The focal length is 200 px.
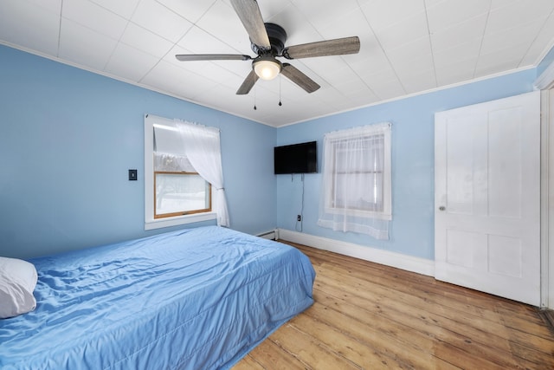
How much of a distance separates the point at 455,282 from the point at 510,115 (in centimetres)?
196

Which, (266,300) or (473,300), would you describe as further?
(473,300)

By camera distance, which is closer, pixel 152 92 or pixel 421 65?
pixel 421 65

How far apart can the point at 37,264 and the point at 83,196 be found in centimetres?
72

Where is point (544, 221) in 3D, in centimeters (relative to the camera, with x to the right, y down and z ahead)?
(264, 36, 197)

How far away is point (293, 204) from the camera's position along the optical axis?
4148 millimetres

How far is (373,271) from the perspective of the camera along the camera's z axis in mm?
2820

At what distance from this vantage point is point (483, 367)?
1.37m

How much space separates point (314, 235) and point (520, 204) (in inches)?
104

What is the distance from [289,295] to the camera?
184cm

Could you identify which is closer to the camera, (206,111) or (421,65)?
(421,65)

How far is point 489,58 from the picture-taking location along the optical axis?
1.99 m

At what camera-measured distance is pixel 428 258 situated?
2.70 m

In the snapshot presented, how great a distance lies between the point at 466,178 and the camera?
7.72ft

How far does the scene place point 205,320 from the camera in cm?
128

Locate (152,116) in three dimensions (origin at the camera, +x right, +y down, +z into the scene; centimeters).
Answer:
(-160, -88, 258)

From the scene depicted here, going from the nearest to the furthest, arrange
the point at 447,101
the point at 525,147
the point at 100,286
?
1. the point at 100,286
2. the point at 525,147
3. the point at 447,101

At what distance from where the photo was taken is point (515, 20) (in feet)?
4.97

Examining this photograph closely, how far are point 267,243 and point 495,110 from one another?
9.44ft

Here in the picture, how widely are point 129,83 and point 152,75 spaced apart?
0.37 m

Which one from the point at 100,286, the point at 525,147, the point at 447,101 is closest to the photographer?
the point at 100,286

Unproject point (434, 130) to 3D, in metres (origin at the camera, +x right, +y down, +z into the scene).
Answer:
(2.04, -0.71, 2.59)

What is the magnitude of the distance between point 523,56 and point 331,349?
127 inches
